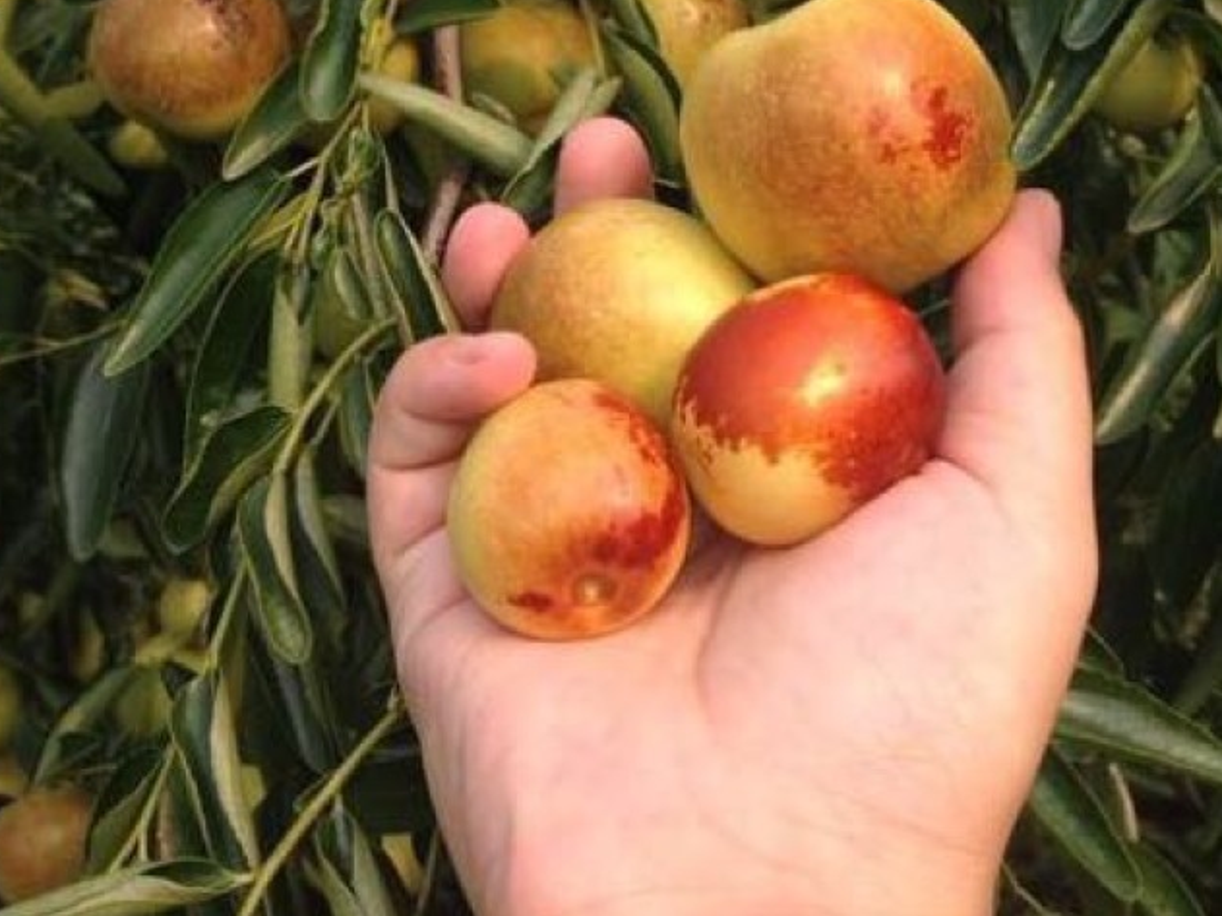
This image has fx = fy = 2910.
**How far is the fruit in hand seen at (849,140) from where the picture was taken? Roughly is fine. Don't use digits.**
Sixteen inches.

**Depth estimate for the ripe jujube with red blush seen at (806,407), please. Roughly is fine. Don't use digits.**
Fifteen inches.

**Is the ripe jujube with red blush seen at (806,407) more than 4 inches in width?**
No.

